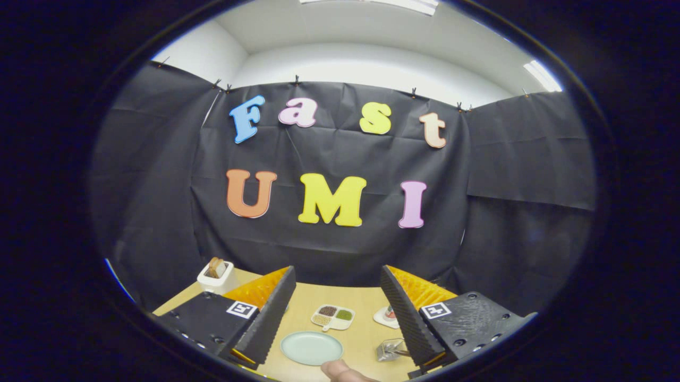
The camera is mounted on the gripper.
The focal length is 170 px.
> Please give distance of the white divided dish at pixel (333, 317) from the small white dish at pixel (387, 316). (Unit: millimeters) Tell me briefly.
Just about 215 millimeters.
> Please give distance of point (337, 194) from the table at pixel (329, 297). (Unit: millimeters) Tell me briefly.
Just about 605 millimeters.
> Please give distance of point (450, 158) from point (443, 205). (Unit: millimeters) Tell me briefly.
Just about 336 millimeters.
